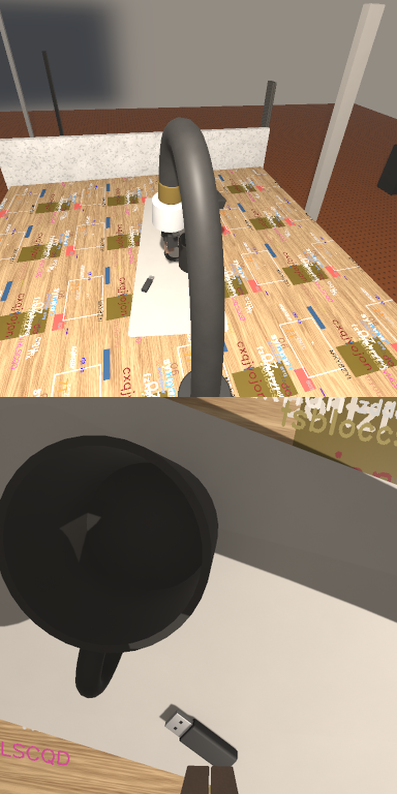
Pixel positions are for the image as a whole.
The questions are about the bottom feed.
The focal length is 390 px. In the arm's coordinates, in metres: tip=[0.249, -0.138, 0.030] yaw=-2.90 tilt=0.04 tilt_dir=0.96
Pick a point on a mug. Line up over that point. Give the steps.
Mug: pixel (105, 548)
Going straight down, the gripper lands at: (218, 660)
Offset right in the image ≈ -0.061 m
Offset up in the image ≈ 0.065 m
Image right, in the arm's axes = (cos(yaw), sin(yaw)) = (cos(-2.90), sin(-2.90)) = (-0.971, -0.239)
Image up, in the arm's axes = (-sin(yaw), cos(yaw)) = (0.239, -0.971)
Move = offset right · image right + offset up · image up = -0.061 · (-0.971, -0.239) + 0.065 · (0.239, -0.971) = (0.075, -0.049) m
Goal = tip + move = (0.249, -0.138) + (0.075, -0.049) = (0.324, -0.187) m
Distance to move = √(0.075² + (-0.049)²) = 0.090 m
Lined up already (within 0.02 m)? 0.090 ≥ 0.02, so no
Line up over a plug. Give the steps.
Plug: pixel (202, 740)
Going straight down, the gripper lands at: (218, 660)
Offset right in the image ≈ -0.007 m
Offset up in the image ≈ -0.047 m
Image right, in the arm's axes = (cos(yaw), sin(yaw)) = (cos(-2.90), sin(-2.90)) = (-0.971, -0.239)
Image up, in the arm's axes = (-sin(yaw), cos(yaw)) = (0.239, -0.971)
Move = offset right · image right + offset up · image up = -0.007 · (-0.971, -0.239) + (-0.047) · (0.239, -0.971) = (-0.004, 0.047) m
Goal = tip + move = (0.249, -0.138) + (-0.004, 0.047) = (0.245, -0.091) m
Distance to move = √((-0.004)² + 0.047²) = 0.047 m
Lined up already (within 0.02 m)? 0.047 ≥ 0.02, so no
